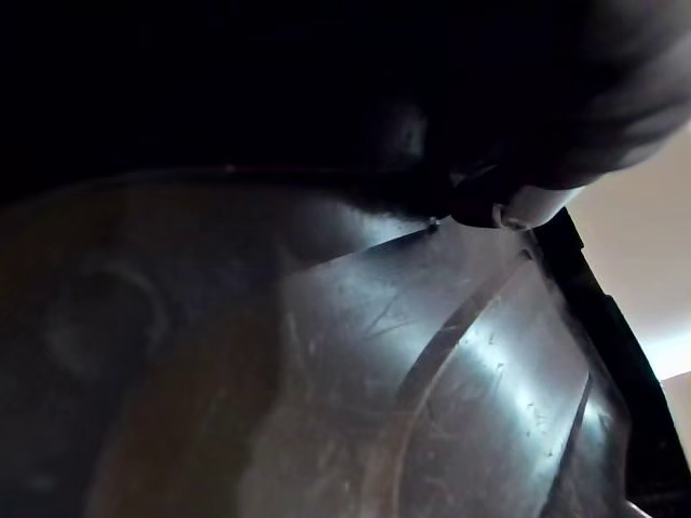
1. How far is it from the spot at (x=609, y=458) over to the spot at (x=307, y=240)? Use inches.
5.9 inches
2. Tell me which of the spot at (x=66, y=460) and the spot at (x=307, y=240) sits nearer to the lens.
The spot at (x=66, y=460)
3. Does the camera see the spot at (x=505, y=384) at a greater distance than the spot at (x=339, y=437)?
Yes
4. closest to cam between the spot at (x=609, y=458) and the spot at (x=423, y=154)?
The spot at (x=423, y=154)
